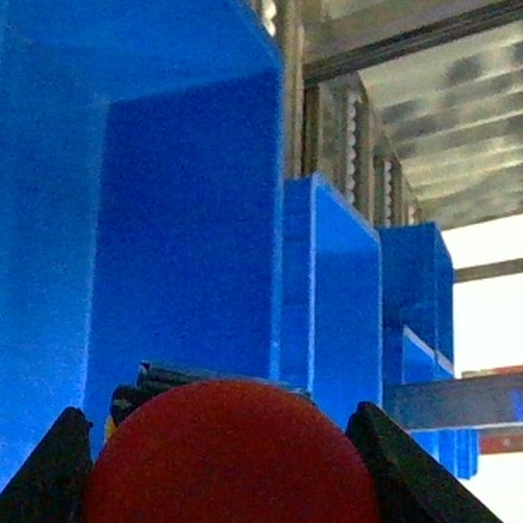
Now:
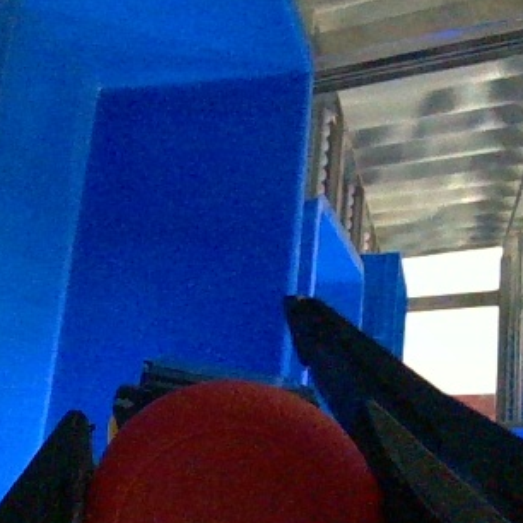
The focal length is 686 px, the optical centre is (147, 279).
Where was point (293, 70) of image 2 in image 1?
[263, 71]
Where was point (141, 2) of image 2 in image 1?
[124, 31]
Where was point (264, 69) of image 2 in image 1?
[239, 71]
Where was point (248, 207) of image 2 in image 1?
[237, 190]
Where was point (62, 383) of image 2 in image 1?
[95, 354]
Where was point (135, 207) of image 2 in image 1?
[144, 201]
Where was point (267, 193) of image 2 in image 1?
[252, 177]
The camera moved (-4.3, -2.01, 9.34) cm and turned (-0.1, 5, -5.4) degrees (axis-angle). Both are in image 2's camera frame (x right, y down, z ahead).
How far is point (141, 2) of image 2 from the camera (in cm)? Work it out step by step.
Match in image 1: (124, 31)
Lens distortion: small
Without the rotation = (124, 31) rotated by (0.1, -5, 5.4) degrees = (88, 24)
Parallax in x = 88 - 141 = -53 px
Pixels from centre = 88 - 147 = -59 px
Depth = (focal length * move right - pixels from centre * move ahead) / parallax = (686 * (-4.3) - (-59) * 9.34) / (-53) = (-2949.8 - (-551.06)) / (-53) = -2398.74 / (-53) = 45.3 cm
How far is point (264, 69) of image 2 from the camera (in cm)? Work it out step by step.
Match in image 1: (239, 71)
Lens distortion: small
Without the rotation = (239, 71) rotated by (0.1, -5, 5.4) degrees = (198, 78)
Parallax in x = 198 - 264 = -66 px
Pixels from centre = 198 - 147 = 51 px
Depth = (focal length * move right - pixels from centre * move ahead) / parallax = (686 * (-4.3) - 51 * 9.34) / (-66) = (-2949.8 - 476.34) / (-66) = -3426.14 / (-66) = 51.9 cm
